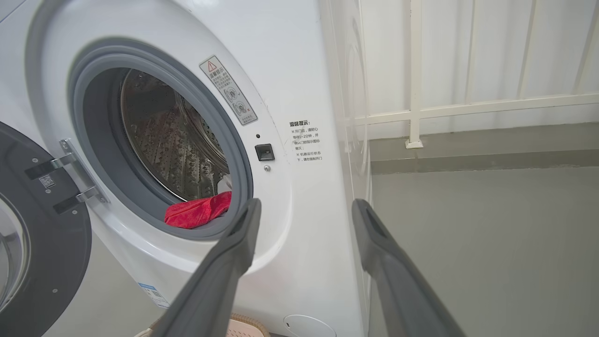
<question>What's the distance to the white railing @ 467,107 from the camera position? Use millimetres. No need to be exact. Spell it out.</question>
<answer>eight hundred sixty-five millimetres</answer>
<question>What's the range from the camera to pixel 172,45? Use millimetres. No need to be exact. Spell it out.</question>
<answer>two hundred fifty-one millimetres</answer>
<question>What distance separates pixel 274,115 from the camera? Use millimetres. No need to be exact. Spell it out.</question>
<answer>two hundred thirty-nine millimetres</answer>
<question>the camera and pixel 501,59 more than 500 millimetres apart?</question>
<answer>yes</answer>
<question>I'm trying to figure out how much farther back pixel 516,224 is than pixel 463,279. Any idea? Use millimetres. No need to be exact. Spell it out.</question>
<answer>ninety-six millimetres</answer>
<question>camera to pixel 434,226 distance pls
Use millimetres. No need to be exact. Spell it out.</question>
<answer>six hundred ninety-eight millimetres</answer>
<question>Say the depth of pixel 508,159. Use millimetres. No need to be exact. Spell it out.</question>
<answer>eight hundred twenty-three millimetres</answer>
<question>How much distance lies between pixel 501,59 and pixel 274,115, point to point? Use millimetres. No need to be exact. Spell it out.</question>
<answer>nine hundred seventy-four millimetres</answer>
